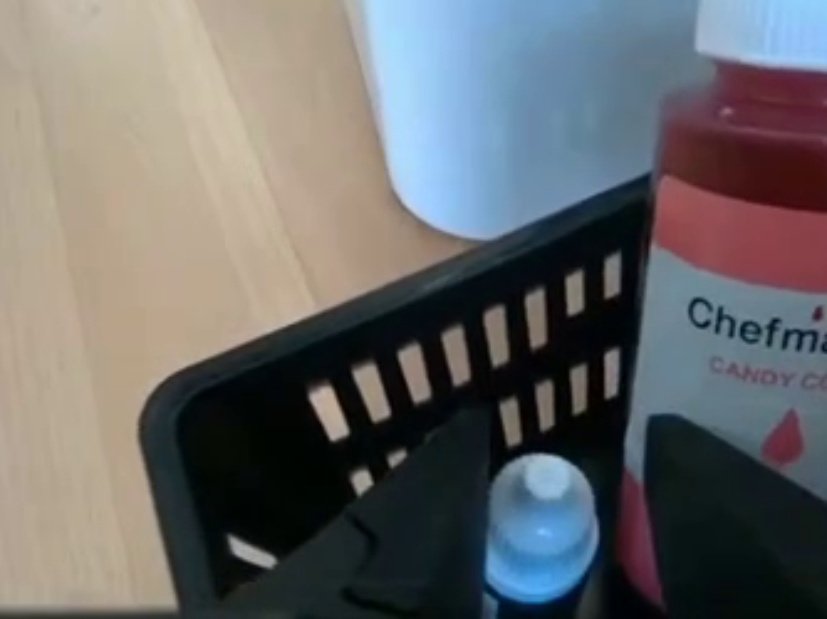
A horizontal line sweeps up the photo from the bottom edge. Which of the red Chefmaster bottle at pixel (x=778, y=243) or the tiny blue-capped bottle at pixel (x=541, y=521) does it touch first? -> the tiny blue-capped bottle
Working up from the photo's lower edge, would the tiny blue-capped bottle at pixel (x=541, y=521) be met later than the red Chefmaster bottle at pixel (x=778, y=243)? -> no
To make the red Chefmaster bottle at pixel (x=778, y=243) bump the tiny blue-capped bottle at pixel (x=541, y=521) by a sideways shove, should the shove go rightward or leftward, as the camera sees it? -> leftward
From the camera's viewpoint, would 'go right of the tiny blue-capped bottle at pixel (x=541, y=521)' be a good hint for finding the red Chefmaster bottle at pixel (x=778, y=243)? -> yes
